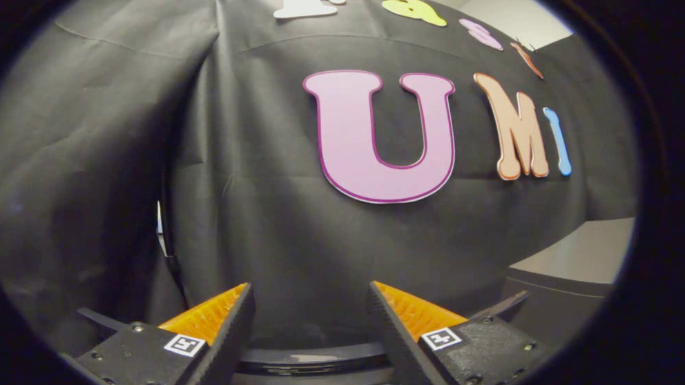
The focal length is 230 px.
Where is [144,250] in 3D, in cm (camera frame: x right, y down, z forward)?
(-29.9, 10.2, 23.6)

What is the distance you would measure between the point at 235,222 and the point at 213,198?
6.2cm

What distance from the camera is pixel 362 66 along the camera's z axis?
0.401m

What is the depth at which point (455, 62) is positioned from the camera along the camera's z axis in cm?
42.9

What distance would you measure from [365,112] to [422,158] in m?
0.145

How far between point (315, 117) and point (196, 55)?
1.003 feet

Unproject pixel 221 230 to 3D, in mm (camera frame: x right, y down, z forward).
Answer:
(-203, 73, 338)

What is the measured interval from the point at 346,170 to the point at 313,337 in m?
0.380

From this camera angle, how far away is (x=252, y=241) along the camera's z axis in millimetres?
363

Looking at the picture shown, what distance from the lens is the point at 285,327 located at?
1.174ft

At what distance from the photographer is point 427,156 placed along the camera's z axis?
0.404 meters

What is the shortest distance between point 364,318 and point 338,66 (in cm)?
57.9

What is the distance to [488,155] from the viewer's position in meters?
0.417

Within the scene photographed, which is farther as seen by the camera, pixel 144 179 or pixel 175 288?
pixel 175 288

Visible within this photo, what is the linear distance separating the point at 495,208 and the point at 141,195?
0.662 meters

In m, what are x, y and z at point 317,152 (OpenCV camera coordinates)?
(-0.043, -0.083, 0.396)

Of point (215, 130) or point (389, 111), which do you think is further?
point (389, 111)

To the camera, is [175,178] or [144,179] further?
[175,178]

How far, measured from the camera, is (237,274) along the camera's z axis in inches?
13.58

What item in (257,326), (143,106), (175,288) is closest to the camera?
(143,106)

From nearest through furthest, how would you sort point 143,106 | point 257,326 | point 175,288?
point 143,106 → point 175,288 → point 257,326

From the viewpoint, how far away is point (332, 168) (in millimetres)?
395

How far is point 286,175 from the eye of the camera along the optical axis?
0.387 m
